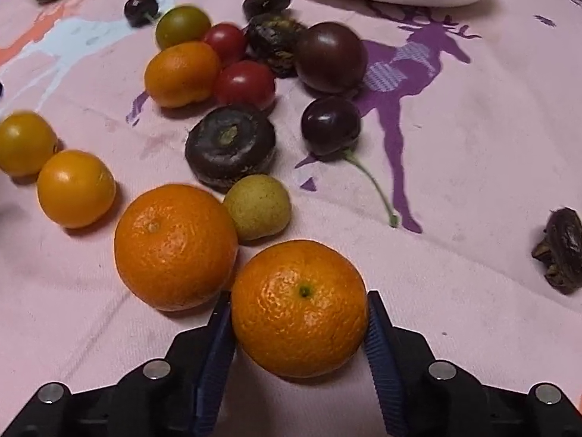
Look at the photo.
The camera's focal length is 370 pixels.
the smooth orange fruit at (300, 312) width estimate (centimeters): 4.0
